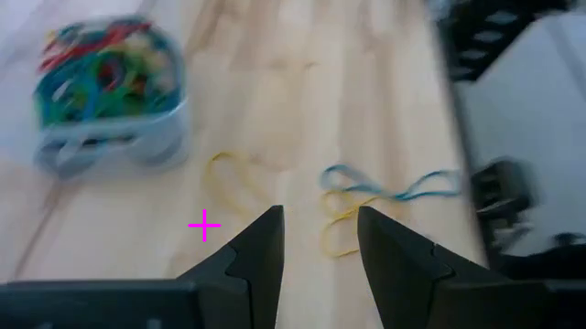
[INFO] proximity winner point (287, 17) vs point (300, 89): Point (300, 89).
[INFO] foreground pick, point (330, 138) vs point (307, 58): Point (330, 138).
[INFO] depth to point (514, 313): 4.0 centimeters.
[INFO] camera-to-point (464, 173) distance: 32.2 centimeters.
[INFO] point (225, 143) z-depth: 29.3 centimeters.
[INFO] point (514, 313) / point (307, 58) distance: 36.8 centimeters.
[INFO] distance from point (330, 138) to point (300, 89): 7.3 centimeters.
